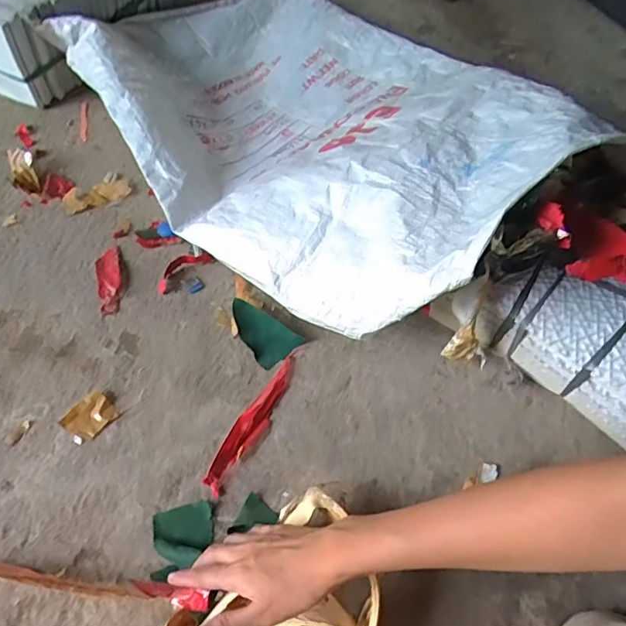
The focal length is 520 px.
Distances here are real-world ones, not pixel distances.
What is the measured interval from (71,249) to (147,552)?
38.8cm

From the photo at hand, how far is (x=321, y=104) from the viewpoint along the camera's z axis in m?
0.811

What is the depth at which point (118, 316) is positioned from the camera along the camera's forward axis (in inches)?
24.36

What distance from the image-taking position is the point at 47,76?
80.5cm

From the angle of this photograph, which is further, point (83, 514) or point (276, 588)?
point (83, 514)

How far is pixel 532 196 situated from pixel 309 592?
35.4cm

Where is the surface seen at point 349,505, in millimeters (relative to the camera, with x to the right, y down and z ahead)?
(36, 188, 514)

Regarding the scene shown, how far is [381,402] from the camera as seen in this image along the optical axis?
587 millimetres

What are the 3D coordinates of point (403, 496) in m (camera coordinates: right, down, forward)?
(0.091, 0.184, 0.529)

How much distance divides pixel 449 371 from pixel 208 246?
0.319 meters

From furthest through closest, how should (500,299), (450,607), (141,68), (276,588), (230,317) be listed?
(141,68) > (230,317) > (500,299) > (450,607) > (276,588)

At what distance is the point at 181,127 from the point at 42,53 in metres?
0.249

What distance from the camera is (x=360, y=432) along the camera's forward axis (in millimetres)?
566

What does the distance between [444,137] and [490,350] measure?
24.9 centimetres

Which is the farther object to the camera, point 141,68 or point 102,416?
point 141,68

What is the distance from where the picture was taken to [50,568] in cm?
47.2

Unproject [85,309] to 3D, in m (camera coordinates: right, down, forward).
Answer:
(-0.270, -0.004, 0.621)

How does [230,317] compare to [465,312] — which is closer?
[465,312]

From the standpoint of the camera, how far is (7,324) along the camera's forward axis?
605 mm

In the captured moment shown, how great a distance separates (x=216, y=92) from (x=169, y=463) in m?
0.621

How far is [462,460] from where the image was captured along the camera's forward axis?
55.8 centimetres

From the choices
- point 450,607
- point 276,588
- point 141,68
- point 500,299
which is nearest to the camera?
point 276,588

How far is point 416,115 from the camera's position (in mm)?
628
